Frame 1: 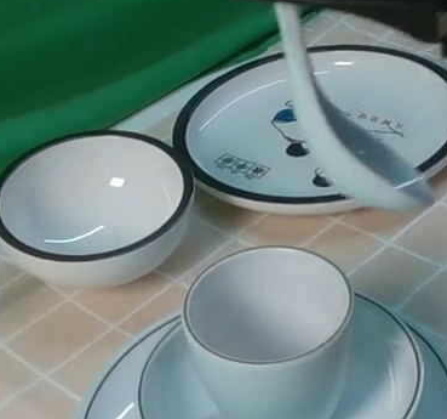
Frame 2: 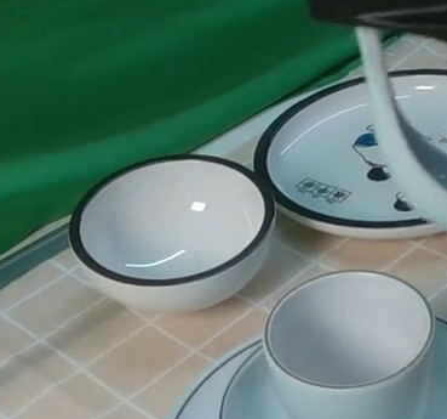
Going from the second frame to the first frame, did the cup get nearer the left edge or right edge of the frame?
left edge
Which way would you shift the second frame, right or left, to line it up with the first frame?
left
